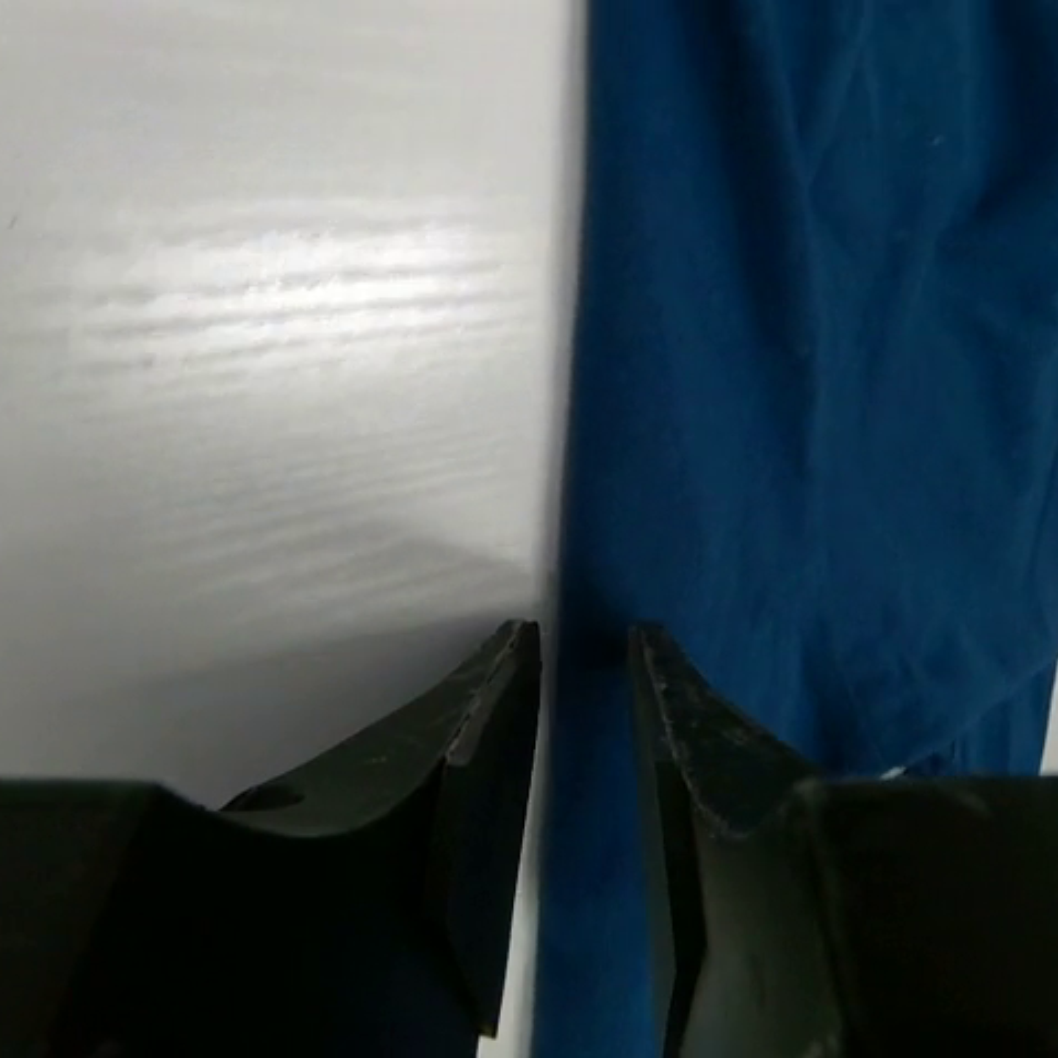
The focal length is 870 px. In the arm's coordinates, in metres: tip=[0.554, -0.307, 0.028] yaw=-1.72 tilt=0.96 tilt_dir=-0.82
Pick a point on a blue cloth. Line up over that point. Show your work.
Blue cloth: at (889, 230)
Spot straight below the gripper: (558, 629)
Gap right in the picture: about 0.094 m
Gap up in the picture: about 0.076 m
Picture right, in the arm's axes = (cos(yaw), sin(yaw)) = (cos(-1.72), sin(-1.72)) = (-0.149, -0.989)
Picture up, in the arm's axes = (-sin(yaw), cos(yaw)) = (0.989, -0.149)
Move = gap right * picture right + gap up * picture up = 0.094 * (-0.149, -0.989) + 0.076 * (0.989, -0.149) = (0.061, -0.104) m
Goal = tip + move = (0.554, -0.307) + (0.061, -0.104) = (0.615, -0.411) m
Length of the move = sqrt(0.061^2 + (-0.104)^2) = 0.121 m
Lined up before moving (within 0.02 m)? 0.121 >= 0.02, so no
